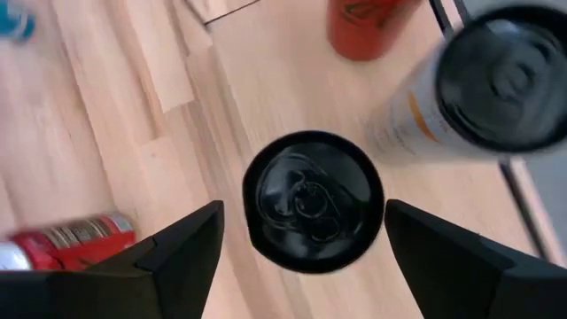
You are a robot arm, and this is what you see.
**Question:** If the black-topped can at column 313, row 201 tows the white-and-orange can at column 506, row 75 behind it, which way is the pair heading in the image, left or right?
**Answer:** left

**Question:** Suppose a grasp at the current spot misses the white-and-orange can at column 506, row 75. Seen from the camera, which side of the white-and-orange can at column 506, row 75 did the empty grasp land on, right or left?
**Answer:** left

